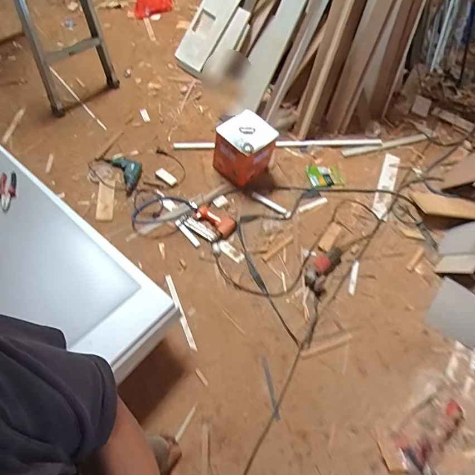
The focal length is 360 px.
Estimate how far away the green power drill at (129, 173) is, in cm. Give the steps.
Opposite edges: (113, 157), (132, 193)
Real span across the line of sight ~ 21.2 cm
Span in pixels = sqrt((132 - 113)**2 + (193 - 157)**2) = 41 px
Depth = focal length * real span / span in pixels = 360 * 21.2 / 41 = 186.1 cm
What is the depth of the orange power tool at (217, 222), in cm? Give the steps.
Opposite edges: (199, 207), (232, 233)
Real span across the line of sight ~ 20.3 cm
Span in pixels = sqrt((232 - 199)**2 + (233 - 207)**2) = 42 px
Depth = focal length * real span / span in pixels = 360 * 20.3 / 42 = 174.0 cm
